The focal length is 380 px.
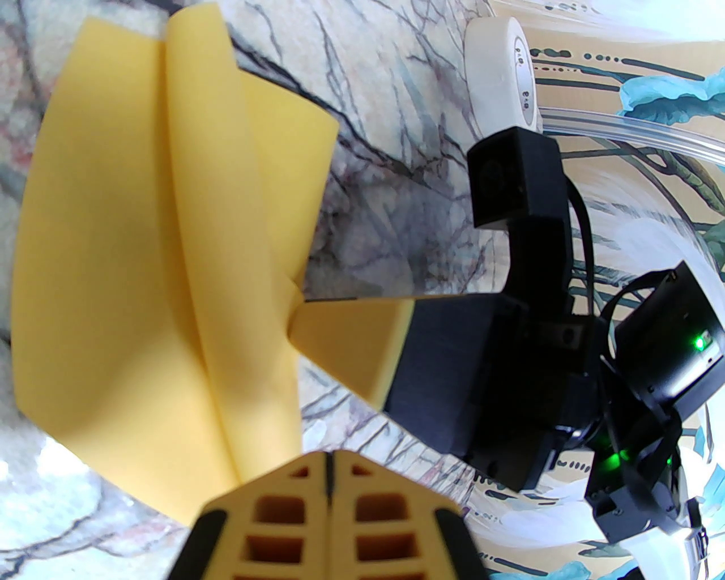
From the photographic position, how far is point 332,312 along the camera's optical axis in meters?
0.12

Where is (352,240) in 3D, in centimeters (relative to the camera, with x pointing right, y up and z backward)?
(1.0, 1.6, -16.1)

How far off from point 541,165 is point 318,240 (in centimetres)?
10.3

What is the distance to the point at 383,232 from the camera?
179 millimetres

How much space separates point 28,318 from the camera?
0.07 metres

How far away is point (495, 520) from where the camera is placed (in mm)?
606

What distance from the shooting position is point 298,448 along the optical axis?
0.14m

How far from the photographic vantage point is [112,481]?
0.293ft

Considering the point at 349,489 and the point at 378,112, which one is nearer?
the point at 349,489

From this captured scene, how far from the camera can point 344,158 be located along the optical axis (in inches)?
5.81

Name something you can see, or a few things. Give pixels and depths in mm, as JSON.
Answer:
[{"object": "cream tape roll", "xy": [499, 73], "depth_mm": 219}]

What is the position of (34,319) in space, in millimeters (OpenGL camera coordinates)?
(-71, -10, -69)

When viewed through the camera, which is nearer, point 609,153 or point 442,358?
point 442,358

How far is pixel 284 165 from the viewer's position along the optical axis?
12.0 centimetres

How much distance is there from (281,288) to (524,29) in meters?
0.47

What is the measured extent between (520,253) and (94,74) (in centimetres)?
17.3

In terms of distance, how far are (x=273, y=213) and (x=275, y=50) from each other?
0.187ft

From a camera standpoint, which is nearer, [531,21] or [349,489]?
[349,489]
